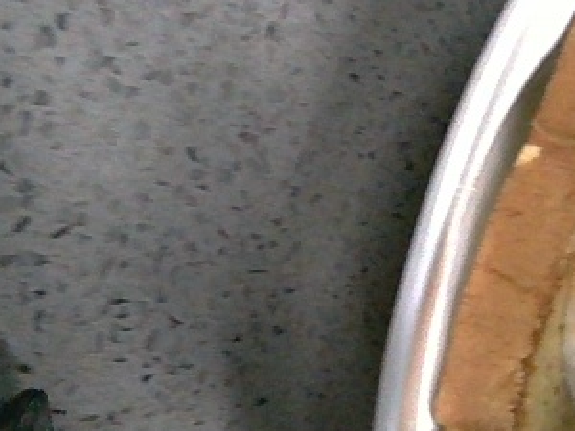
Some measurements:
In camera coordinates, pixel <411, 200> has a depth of 15.7 centimetres.
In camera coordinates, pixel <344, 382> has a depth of 15.2 centimetres.
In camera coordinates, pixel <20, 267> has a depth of 9.9 centimetres.
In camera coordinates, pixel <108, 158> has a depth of 10.7 centimetres.
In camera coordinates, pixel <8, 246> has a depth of 9.8 centimetres.
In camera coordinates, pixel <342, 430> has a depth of 15.4 centimetres.
